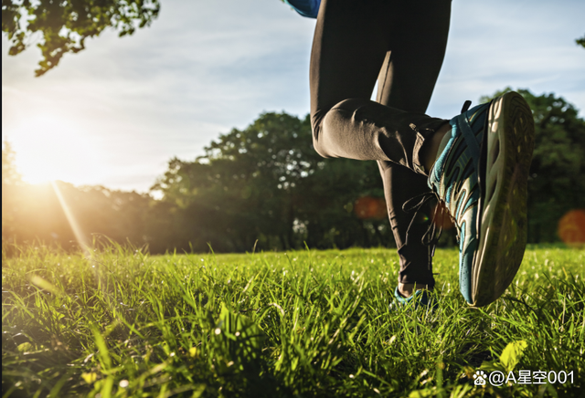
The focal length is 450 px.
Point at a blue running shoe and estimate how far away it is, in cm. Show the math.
Pixel: (487, 193)
Opposite edges: (480, 306), (491, 101)
Span in the image = √((491 − 480)² + (306 − 101)²) = 205 px
True span ≈ 26.5 cm
Depth = focal length × true span / span in the image = 450 × 26.5 / 205 = 58.2 cm
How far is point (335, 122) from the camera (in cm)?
69.5
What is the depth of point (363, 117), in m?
0.660
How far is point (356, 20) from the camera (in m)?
0.751
